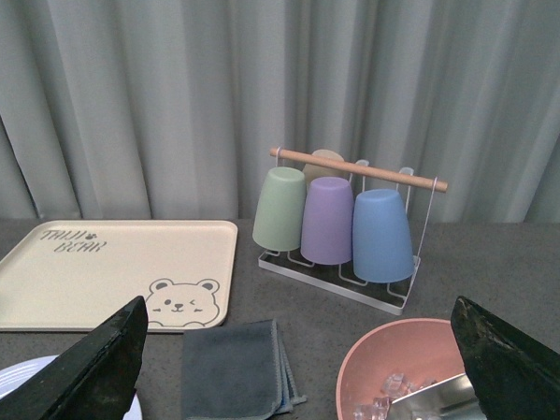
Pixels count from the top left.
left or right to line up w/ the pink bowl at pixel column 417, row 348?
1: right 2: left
1

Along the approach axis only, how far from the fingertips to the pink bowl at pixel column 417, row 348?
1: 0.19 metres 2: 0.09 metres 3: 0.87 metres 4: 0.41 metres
1

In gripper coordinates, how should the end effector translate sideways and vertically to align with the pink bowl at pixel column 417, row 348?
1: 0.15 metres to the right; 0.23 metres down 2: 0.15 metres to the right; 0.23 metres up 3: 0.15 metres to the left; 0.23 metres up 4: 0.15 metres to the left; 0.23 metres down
1

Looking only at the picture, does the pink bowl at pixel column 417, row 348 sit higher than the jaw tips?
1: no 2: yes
1

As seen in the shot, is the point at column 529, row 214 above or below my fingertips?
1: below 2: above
2

